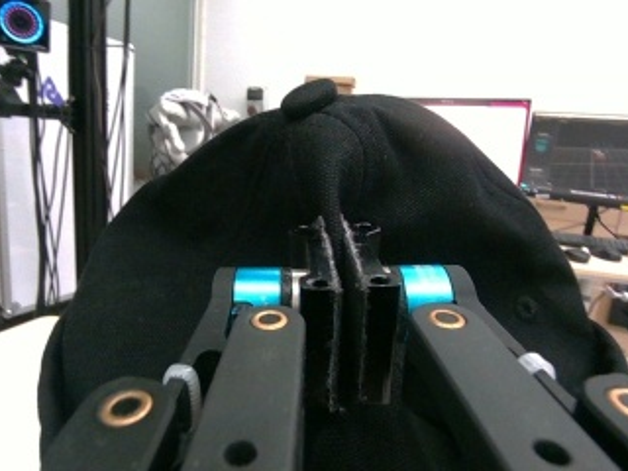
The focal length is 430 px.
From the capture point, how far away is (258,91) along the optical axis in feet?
10.513

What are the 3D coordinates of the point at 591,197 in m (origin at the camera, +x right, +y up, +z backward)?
(1.003, 0.139, -1.604)

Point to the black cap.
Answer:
(340, 167)

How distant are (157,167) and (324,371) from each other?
2.910 metres

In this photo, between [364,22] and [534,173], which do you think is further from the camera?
[364,22]

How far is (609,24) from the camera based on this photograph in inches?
92.85

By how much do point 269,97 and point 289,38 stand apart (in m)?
0.433

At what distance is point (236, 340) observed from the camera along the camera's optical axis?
0.066 m

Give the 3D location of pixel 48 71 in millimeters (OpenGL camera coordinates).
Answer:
(-1107, 683, -1695)

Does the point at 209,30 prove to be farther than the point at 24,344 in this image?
Yes

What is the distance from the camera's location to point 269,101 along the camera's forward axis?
3.205 meters

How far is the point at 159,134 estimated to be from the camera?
8.581ft

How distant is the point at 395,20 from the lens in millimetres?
2766

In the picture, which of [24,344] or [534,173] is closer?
[24,344]

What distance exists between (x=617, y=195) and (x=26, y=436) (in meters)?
1.827

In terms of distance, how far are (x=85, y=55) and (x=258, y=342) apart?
1416 mm

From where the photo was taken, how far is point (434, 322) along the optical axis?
2.83 inches

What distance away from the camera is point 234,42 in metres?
3.219
